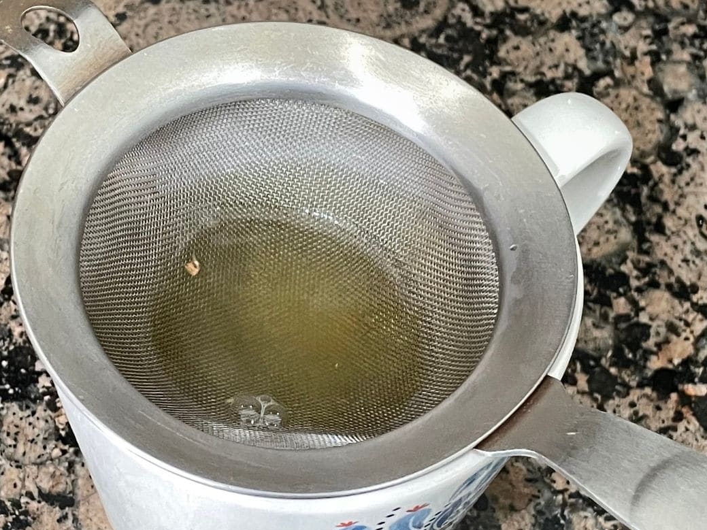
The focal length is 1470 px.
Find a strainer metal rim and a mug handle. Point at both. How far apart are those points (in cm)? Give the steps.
Strainer metal rim: pixel (349, 88), depth ≈ 22.1 cm
Mug handle: pixel (577, 147), depth ≈ 21.6 cm
Gap across the image ≈ 3.5 cm
Depth gap = 22.1 − 21.6 = 0.5 cm
Total distance = √(gap across the image² + depth gap²) = √(3.5² + 0.5²) = 3.5 cm
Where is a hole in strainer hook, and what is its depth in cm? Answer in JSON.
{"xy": [51, 28], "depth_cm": 28.6}
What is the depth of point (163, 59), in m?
0.22
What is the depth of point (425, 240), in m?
0.23
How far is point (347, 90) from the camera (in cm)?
22.1
